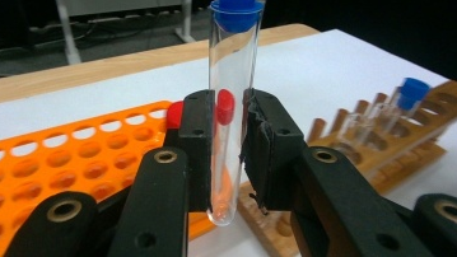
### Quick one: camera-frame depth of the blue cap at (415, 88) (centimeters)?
About 19.0 cm.

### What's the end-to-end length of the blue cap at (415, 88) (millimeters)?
About 21 mm.

